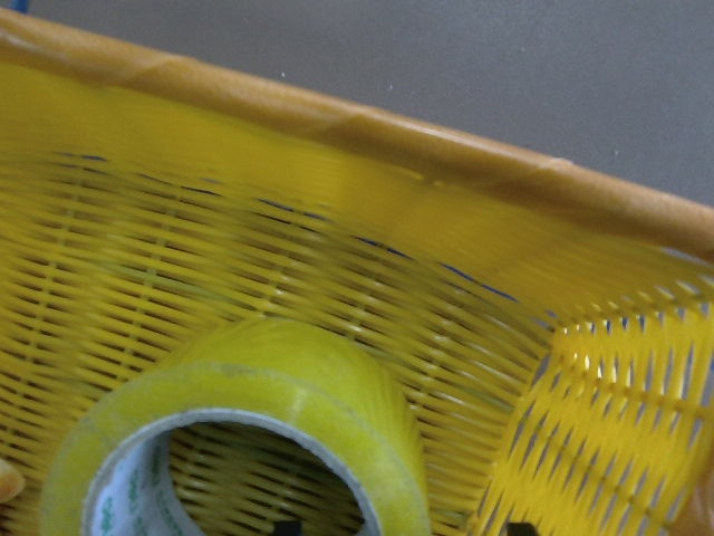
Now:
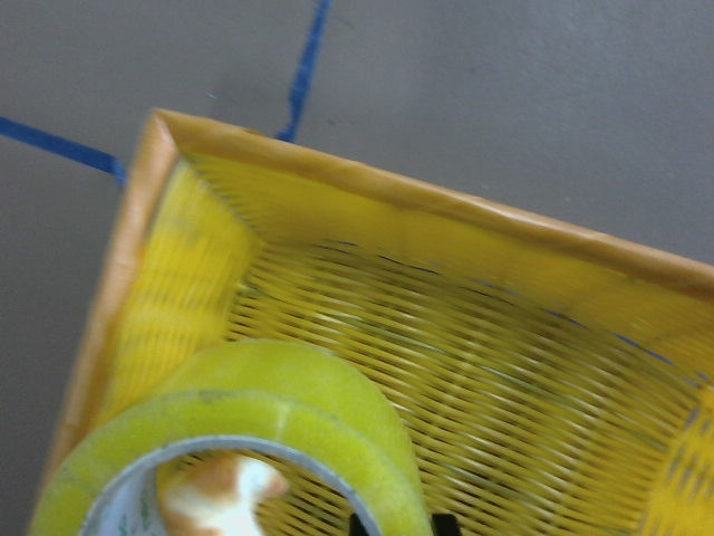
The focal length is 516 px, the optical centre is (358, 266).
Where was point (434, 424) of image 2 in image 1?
hidden
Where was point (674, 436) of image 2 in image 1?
[521, 392]
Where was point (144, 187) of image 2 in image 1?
out of view
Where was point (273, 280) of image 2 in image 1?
[1, 214]
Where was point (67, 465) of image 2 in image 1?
moved
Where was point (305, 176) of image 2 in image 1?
out of view
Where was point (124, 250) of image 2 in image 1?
out of view
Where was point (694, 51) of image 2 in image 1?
out of view
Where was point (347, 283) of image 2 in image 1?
[101, 213]
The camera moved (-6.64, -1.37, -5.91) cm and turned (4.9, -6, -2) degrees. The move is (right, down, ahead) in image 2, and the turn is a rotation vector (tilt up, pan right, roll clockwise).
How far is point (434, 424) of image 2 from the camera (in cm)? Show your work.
Same point in image 1: hidden, so can't triangulate
Estimated depth ≈ 24.7 cm
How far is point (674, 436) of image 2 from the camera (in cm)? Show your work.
Same point in image 1: (521, 392)
Lens distortion: small
Corrected for the turn = (521, 392) rotated by (-4.9, 6, 2) degrees = (582, 453)
Shift in x = 582 − 674 = -92 px
Pixels from centre = 582 − 358 = 224 px
Depth = (focal length × move right − pixels from centre × move ahead) / shift = (516 × (-6.64) − 224 × (-5.91)) / (-92) = (-3426.24 − (-1323.84)) / (-92) = -2102.4 / (-92) = 22.9 cm
